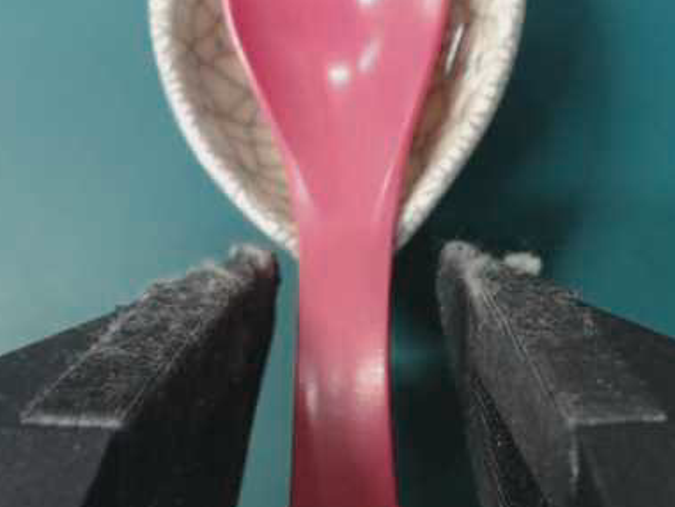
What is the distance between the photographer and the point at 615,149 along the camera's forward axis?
20.0cm

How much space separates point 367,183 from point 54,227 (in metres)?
0.062

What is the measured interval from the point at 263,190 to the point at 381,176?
19mm

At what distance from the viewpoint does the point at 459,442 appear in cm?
18.3

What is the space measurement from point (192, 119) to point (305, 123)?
18 mm

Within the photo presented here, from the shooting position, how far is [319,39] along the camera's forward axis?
0.193m

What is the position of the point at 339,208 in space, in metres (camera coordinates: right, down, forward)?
(0.000, -0.007, 0.180)

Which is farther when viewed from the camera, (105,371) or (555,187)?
(555,187)

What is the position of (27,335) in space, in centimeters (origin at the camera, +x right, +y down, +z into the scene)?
(-5.3, 1.4, 19.9)

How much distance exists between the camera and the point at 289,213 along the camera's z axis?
7.23 inches

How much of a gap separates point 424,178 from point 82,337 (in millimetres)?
75

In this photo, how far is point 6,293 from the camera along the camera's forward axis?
0.667 feet

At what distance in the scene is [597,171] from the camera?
7.82 inches

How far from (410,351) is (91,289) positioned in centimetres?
5.7

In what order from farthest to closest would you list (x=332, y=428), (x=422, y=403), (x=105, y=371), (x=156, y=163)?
(x=156, y=163) > (x=422, y=403) > (x=332, y=428) > (x=105, y=371)

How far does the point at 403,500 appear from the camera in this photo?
0.591 ft

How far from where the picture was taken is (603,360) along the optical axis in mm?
114

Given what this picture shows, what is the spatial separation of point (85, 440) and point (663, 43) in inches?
5.80

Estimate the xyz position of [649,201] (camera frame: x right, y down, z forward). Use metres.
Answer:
(0.053, -0.009, 0.195)

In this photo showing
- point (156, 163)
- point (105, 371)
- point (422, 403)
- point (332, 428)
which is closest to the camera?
point (105, 371)

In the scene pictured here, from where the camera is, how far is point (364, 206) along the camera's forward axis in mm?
180

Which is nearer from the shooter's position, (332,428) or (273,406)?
(332,428)
